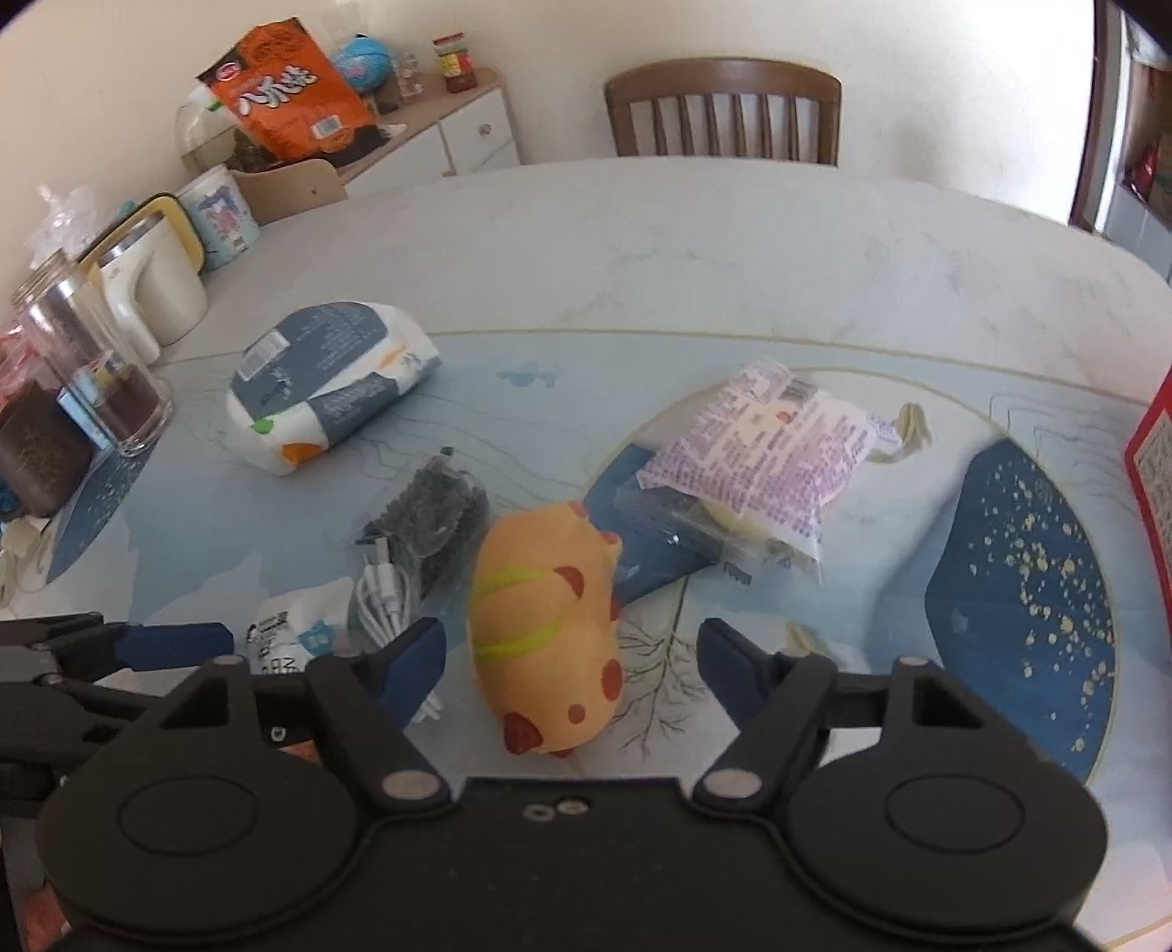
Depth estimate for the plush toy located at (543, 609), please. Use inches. 5.6
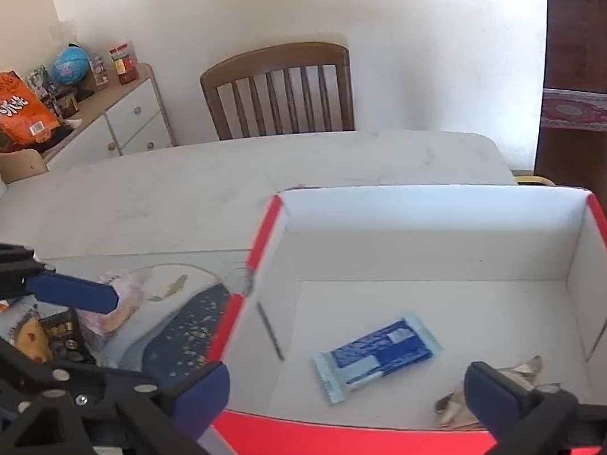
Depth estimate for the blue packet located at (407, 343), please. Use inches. 13.7
